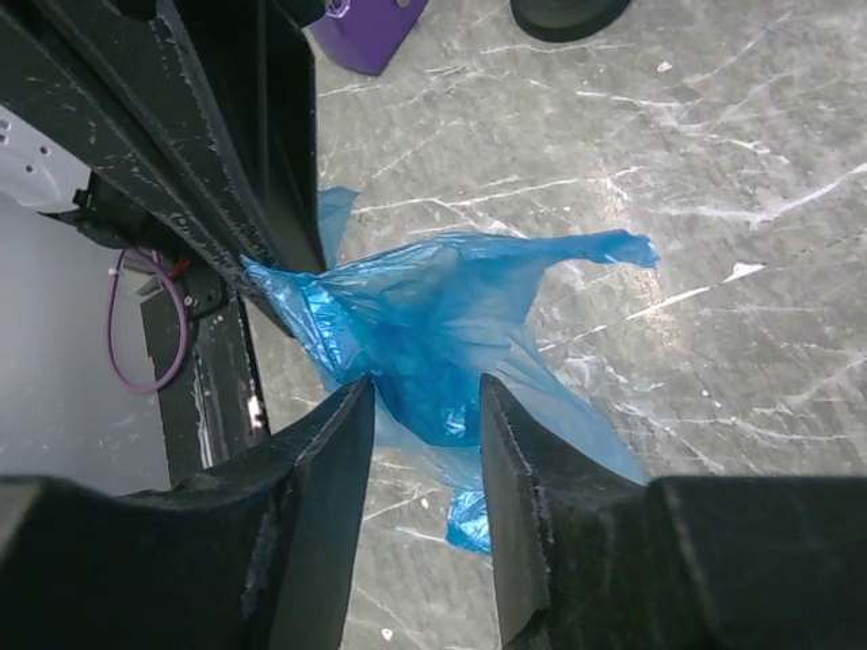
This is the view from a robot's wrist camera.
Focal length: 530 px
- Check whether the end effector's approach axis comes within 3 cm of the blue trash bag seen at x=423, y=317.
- Yep.
